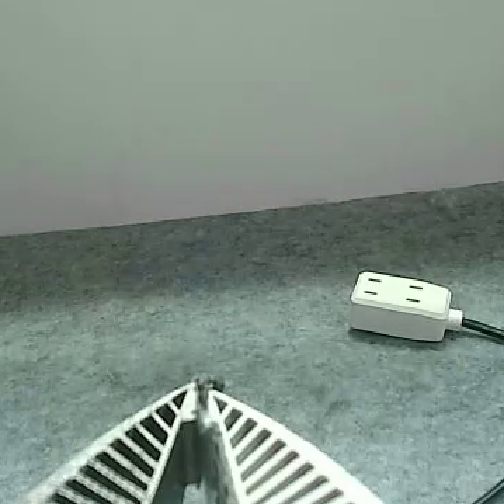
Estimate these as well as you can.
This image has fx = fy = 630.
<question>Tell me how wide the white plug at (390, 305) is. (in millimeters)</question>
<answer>32 millimeters</answer>
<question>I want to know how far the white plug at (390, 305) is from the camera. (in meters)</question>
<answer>0.324 meters</answer>
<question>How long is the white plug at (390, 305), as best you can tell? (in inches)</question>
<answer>2.2 inches</answer>
